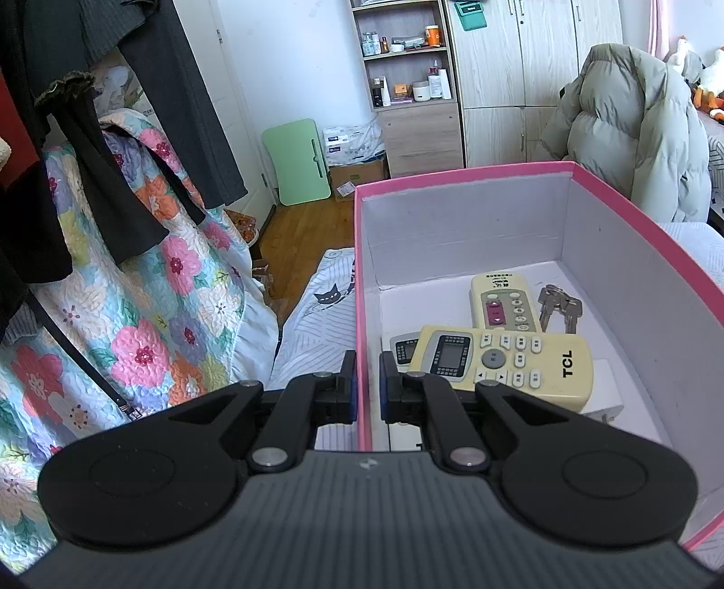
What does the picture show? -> A black gripper faces an open white box with pink edges holding remotes and keys, in a bedroom with a floral quilt, hanging clothes and pale cabinets.
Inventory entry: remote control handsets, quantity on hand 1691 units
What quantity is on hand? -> The quantity on hand is 1691 units.
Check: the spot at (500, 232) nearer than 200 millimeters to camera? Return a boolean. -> False
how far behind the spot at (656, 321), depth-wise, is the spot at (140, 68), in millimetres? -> ~382 millimeters.
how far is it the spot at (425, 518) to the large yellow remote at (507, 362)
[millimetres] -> ~172 millimeters.
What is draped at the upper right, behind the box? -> It is a pale grey-green puffer jacket.
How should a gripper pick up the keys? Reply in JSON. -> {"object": "keys", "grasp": "pinch one key or the ring from above", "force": "light but firm", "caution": "avoid bumping the box walls and nearby items"}
